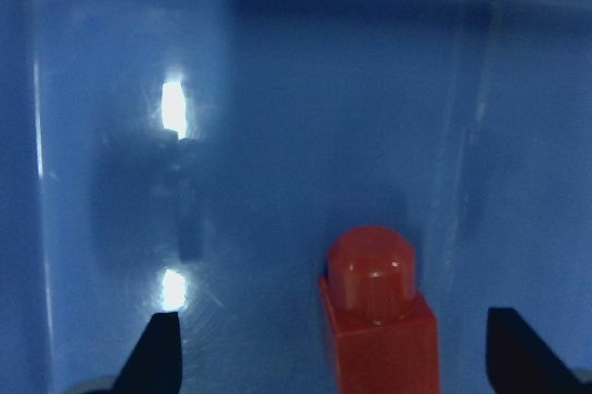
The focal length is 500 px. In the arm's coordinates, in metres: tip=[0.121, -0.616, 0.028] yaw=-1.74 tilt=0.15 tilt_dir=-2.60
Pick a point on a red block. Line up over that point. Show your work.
Red block: at (383, 324)
Where the gripper would land: (330, 321)
Error right in the image ~ 0.015 m
Error up in the image ~ 0.004 m
Image right, in the arm's axes = (cos(yaw), sin(yaw)) = (cos(-1.74), sin(-1.74)) = (-0.168, -0.986)
Image up, in the arm's axes = (-sin(yaw), cos(yaw)) = (0.986, -0.168)
Move = error right * image right + error up * image up = 0.015 * (-0.168, -0.986) + 0.004 * (0.986, -0.168) = (0.001, -0.015) m
New position = tip + move = (0.121, -0.616) + (0.001, -0.015) = (0.122, -0.631) m
Length of the move = sqrt(0.001**2 + (-0.015)**2) = 0.015 m
Lined up already (within 0.02 m)? 0.015 < 0.02, so yes
